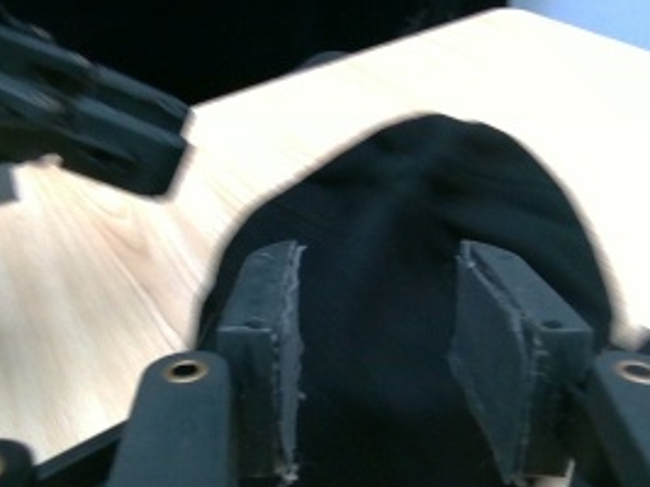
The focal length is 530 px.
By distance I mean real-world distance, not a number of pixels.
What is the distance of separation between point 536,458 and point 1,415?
0.739 feet

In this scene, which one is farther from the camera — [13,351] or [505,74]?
[505,74]

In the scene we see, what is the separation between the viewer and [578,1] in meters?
1.190

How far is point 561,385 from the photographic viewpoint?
7.3 cm

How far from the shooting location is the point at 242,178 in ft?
1.124

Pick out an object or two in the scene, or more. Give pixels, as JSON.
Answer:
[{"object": "hat", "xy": [427, 188]}]

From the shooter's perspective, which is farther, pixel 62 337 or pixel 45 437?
pixel 62 337

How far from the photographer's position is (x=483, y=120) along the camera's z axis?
38.7 centimetres

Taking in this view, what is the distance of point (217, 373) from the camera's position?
0.225 feet

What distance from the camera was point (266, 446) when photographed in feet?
0.246

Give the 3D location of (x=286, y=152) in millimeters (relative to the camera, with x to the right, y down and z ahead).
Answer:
(-26, -62, 364)

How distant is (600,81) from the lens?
0.427 m

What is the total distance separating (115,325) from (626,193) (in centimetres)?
29.9

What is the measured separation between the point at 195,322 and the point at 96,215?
0.392ft

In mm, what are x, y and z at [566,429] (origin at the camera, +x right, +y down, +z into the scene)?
(34, 26, 73)

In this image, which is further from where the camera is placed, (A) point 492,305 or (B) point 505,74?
(B) point 505,74

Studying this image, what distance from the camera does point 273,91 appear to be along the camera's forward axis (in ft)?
1.416
